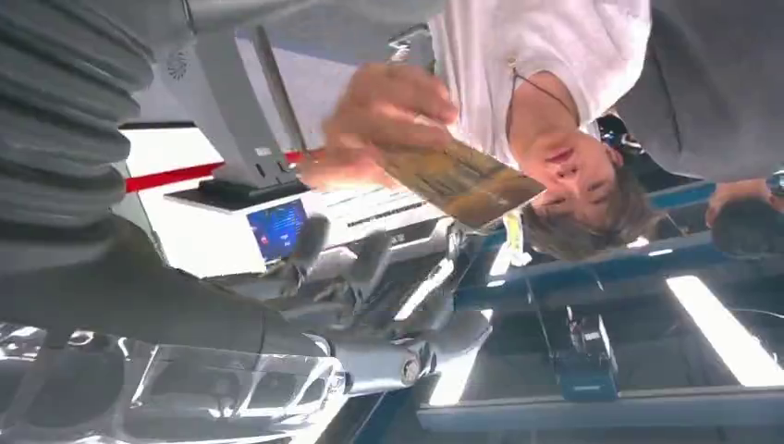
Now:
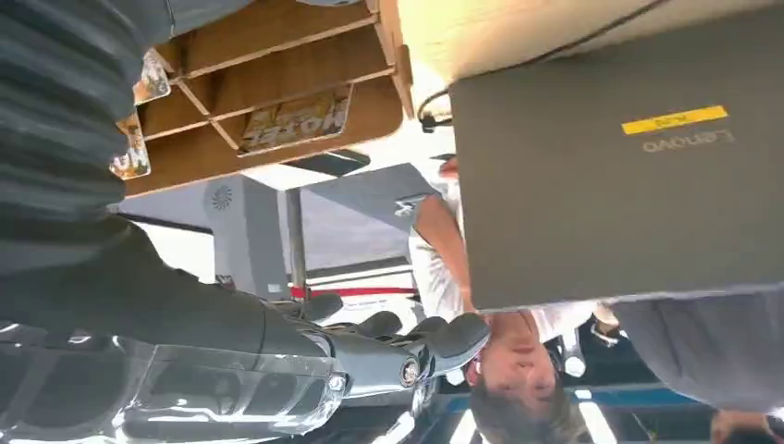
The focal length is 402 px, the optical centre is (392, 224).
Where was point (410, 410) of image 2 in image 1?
[447, 255]
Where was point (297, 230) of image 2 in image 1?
[281, 93]
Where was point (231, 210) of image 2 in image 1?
[191, 77]
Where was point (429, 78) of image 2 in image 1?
out of view
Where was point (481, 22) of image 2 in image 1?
out of view
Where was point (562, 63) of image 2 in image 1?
out of view
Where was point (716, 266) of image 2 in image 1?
out of view
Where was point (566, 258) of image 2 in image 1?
out of view
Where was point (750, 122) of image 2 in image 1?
out of view
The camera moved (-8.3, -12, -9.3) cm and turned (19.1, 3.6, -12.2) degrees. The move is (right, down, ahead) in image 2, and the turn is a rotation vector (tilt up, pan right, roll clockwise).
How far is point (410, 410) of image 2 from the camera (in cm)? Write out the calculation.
Same point in image 1: (447, 255)
Lens distortion: small
Corrected for the turn = (447, 255) rotated by (-19.1, -3.6, 12.2) degrees = (402, 407)
Disparity in x = 402 - 410 = -8 px, too small to triangulate
Depth ≈ 467.6 cm
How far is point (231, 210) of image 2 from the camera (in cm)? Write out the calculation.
Same point in image 1: (191, 77)
Lens distortion: small
Corrected for the turn = (191, 77) rotated by (-19.1, -3.6, 12.2) degrees = (196, 175)
Disparity in x = 196 - 231 = -35 px
Pixels from centre = 196 - 392 = -196 px
Depth = (focal length · move right - pixels from centre · move ahead) / disparity = (402 · (-8.3) - (-196) · (-9.3)) / (-35) = (-3336.6 - 1822.8) / (-35) = -5159.4 / (-35) = 147.4 cm
